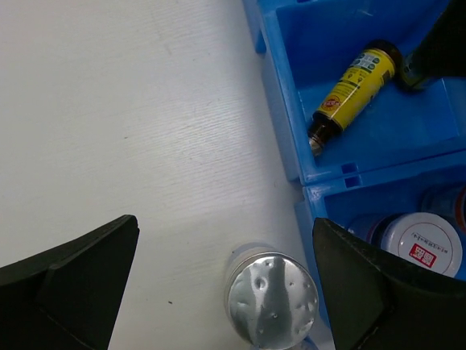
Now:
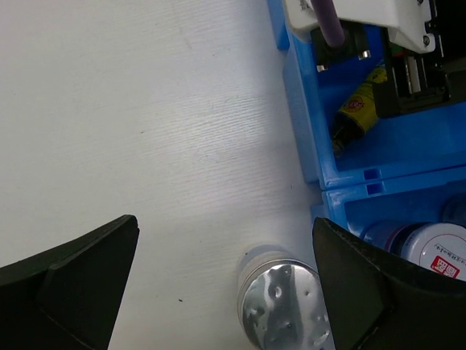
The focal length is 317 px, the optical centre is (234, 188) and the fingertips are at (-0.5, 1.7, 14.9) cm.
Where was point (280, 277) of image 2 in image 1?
[264, 269]
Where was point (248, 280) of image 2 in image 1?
[233, 274]
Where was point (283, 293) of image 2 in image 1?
[268, 285]
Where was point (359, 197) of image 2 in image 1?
[338, 190]
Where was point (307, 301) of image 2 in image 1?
[292, 291]
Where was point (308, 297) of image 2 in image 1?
[292, 287]
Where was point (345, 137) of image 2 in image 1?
[324, 135]
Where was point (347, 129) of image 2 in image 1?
[325, 127]
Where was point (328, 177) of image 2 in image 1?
[308, 172]
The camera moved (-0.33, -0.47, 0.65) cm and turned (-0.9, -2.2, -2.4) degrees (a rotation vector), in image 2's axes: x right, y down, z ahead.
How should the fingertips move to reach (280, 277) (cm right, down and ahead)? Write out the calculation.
Same point in image 1: (264, 269)
Lens distortion: small, but the point shifts too little to triangulate reliably
Estimated depth: about 18.3 cm
Right of the camera = (x - centre x) * depth / focal length = (280 - 234) * 18.3 / 317 = 2.7 cm
Down from the camera = (y - centre y) * depth / focal length = (277 - 188) * 18.3 / 317 = 5.1 cm
From the fingertips = (right, down, depth) - fingertips = (2.7, 5.1, 18.3) - (-0.5, 1.7, 14.9) = (3.2, 3.4, 3.4) cm
Between the fingers? no
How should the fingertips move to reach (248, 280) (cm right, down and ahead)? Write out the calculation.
Same point in image 1: (233, 274)
Lens distortion: small
Without the rotation = (233, 274) rotated by (0.9, 2.2, 2.4) degrees = (242, 269)
Shift in y = 269 - 280 = -11 px
Pixels from centre = 269 - 188 = 81 px
Depth = (focal length * move down - pixels from centre * move ahead) / shift = (317 * (-0.47) - 81 * 0.65) / (-11) = (-148.99 - 52.65) / (-11) = -201.64 / (-11) = 18.3 cm
Right of the camera = (x - centre x) * depth / focal length = (248 - 234) * 18.3 / 317 = 0.8 cm
Down from the camera = (y - centre y) * depth / focal length = (280 - 188) * 18.3 / 317 = 5.3 cm
From the fingertips = (right, down, depth) - fingertips = (0.8, 5.3, 18.3) - (-0.5, 1.7, 14.9) = (1.3, 3.6, 3.4) cm
Between the fingers? no
